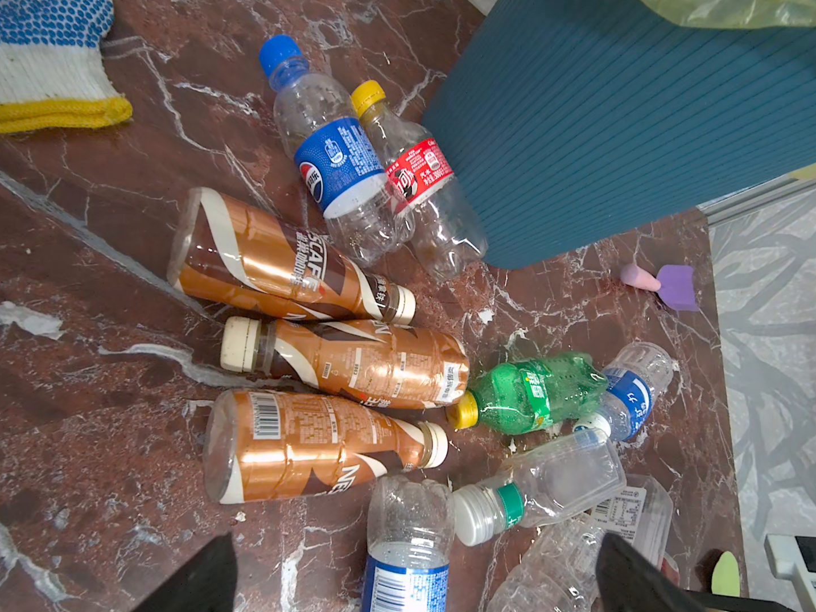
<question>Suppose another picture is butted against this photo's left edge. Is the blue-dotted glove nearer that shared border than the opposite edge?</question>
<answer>Yes.</answer>
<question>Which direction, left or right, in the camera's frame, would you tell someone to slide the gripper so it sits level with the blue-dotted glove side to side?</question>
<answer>Left.</answer>
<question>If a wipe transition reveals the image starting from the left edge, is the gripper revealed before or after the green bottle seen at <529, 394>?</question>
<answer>Before.</answer>
